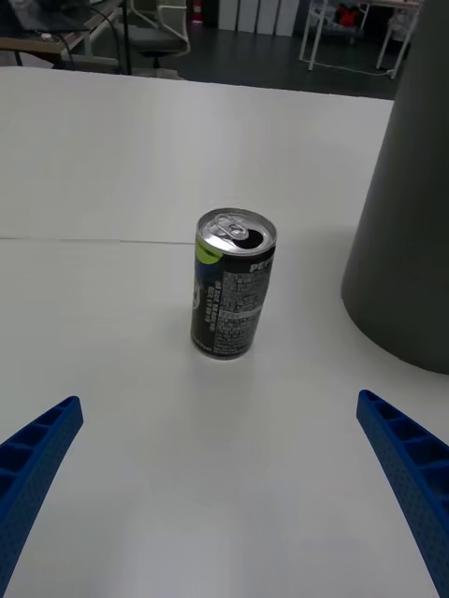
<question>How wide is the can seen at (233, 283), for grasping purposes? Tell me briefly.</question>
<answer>The can seen at (233, 283) has a width of 0.050 m.</answer>
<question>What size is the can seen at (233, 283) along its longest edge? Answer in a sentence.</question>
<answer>A ruler laid along the can seen at (233, 283) would read about 0.114 m.</answer>
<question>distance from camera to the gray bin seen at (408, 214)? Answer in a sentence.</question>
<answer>The depth at the gray bin seen at (408, 214) is 0.247 m.</answer>
